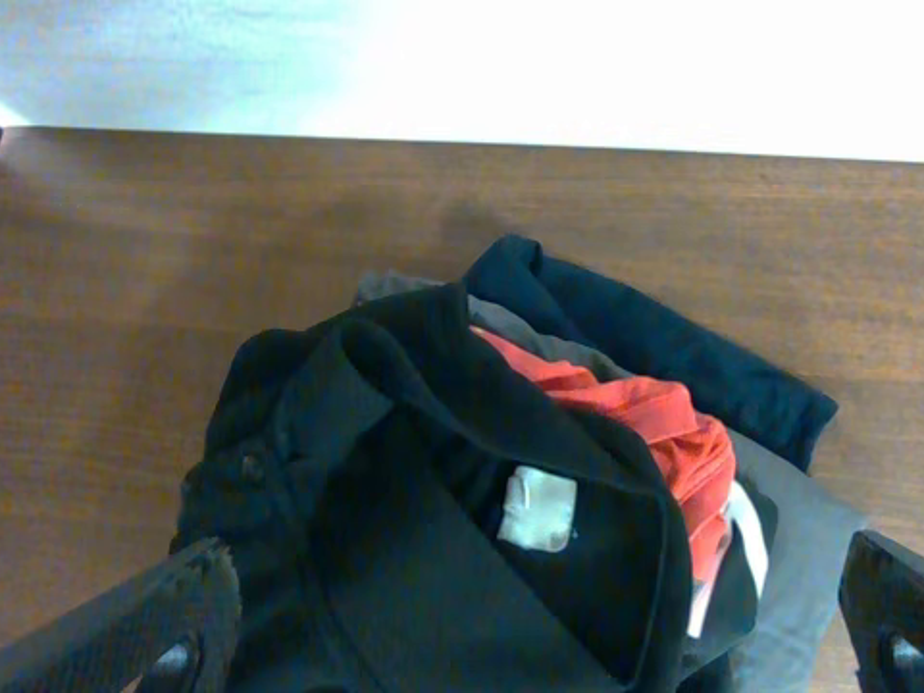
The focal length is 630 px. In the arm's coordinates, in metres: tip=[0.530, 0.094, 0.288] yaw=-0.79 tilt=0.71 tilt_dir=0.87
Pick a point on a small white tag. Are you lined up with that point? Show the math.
Small white tag: at (539, 493)
Going straight down, the gripper lands at: (571, 531)
Gap right in the picture ≈ -0.012 m
Gap up in the picture ≈ 0.013 m
Picture right, in the arm's axes = (cos(yaw), sin(yaw)) = (cos(-0.79), sin(-0.79)) = (0.704, -0.710)
Picture up, in the arm's axes = (-sin(yaw), cos(yaw)) = (0.710, 0.704)
Move = gap right × picture right + gap up × picture up = -0.012 × (0.704, -0.710) + 0.013 × (0.710, 0.704) = (0.001, 0.018) m
Goal = tip + move = (0.530, 0.094) + (0.001, 0.018) = (0.531, 0.112) m
Distance to move = √(0.001² + 0.018²) = 0.018 m
Lined up (within 0.02 m)? 0.018 < 0.02, so yes
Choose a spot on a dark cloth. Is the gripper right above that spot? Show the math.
Dark cloth: at (578, 307)
Going straight down, the gripper lands at: (571, 531)
Gap right in the picture ≈ -0.001 m
Gap up in the picture ≈ 0.130 m
Picture right, in the arm's axes = (cos(yaw), sin(yaw)) = (cos(-0.79), sin(-0.79)) = (0.704, -0.710)
Picture up, in the arm's axes = (-sin(yaw), cos(yaw)) = (0.710, 0.704)
Move = gap right × picture right + gap up × picture up = -0.001 × (0.704, -0.710) + 0.130 × (0.710, 0.704) = (0.092, 0.092) m
Goal = tip + move = (0.530, 0.094) + (0.092, 0.092) = (0.622, 0.186) m
Distance to move = √(0.092² + 0.092²) = 0.130 m
Lined up (within 0.02 m)? 0.130 ≥ 0.02, so no
